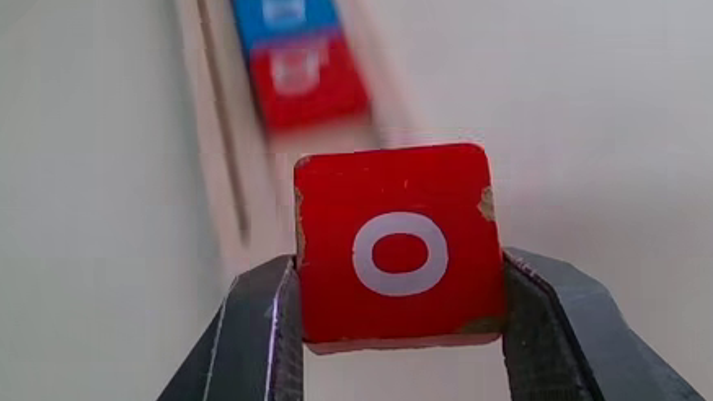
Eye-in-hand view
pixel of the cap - Not found
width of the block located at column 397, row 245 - 3.0 cm
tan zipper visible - N
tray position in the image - column 222, row 52
